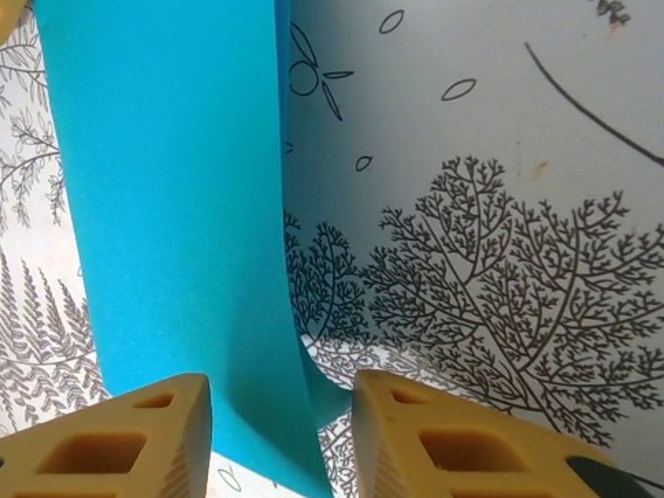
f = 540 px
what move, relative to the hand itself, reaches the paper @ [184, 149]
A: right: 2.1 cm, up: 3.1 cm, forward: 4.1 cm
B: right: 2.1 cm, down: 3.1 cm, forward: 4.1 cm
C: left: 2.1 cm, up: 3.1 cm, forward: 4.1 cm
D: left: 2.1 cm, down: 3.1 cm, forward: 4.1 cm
C
